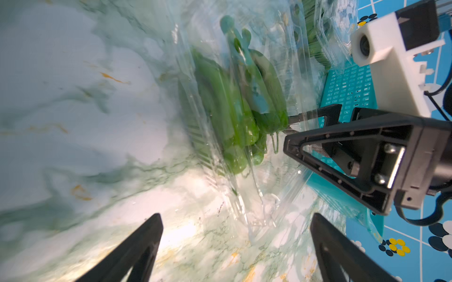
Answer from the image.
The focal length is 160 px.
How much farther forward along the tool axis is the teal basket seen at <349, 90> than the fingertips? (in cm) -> Around 25.2 centimeters to go.
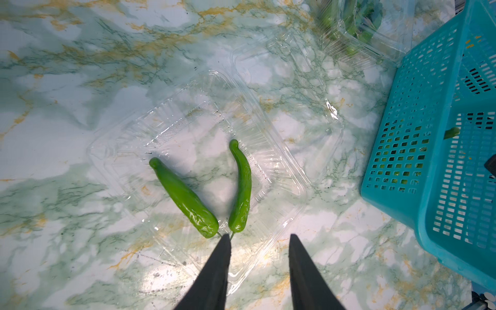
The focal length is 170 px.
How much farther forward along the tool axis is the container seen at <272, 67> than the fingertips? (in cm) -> Around 19.9 centimeters to go.
